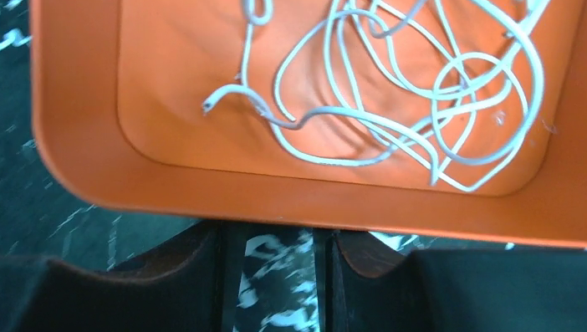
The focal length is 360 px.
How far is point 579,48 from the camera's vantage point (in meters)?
0.145

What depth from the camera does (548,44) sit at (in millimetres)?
148

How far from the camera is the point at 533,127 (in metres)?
0.154

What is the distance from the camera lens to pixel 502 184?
0.158m

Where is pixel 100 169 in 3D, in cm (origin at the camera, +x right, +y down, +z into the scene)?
(-6.1, 0.1, 11.6)

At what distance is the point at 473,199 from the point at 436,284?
5.23 inches

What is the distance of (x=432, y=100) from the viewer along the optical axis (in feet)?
0.482

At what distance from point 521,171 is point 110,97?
172 millimetres

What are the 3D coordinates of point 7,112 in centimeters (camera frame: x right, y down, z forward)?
(-10.8, -2.0, 13.6)

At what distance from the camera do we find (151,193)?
112mm

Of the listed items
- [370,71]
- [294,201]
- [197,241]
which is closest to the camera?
[197,241]

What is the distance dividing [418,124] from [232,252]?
91 millimetres

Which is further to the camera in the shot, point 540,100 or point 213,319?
point 540,100

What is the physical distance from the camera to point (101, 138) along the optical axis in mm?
126

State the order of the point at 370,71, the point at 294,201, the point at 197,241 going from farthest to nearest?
the point at 370,71, the point at 294,201, the point at 197,241

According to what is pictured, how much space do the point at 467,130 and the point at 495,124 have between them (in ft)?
0.044

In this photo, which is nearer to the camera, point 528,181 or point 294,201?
point 294,201

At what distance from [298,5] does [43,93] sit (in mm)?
90

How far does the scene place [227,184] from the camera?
13.1cm

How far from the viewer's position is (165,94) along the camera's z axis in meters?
0.140

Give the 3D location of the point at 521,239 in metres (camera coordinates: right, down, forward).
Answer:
(0.069, 0.022, 0.108)

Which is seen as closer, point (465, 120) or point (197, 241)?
point (197, 241)

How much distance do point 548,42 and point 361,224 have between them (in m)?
0.119
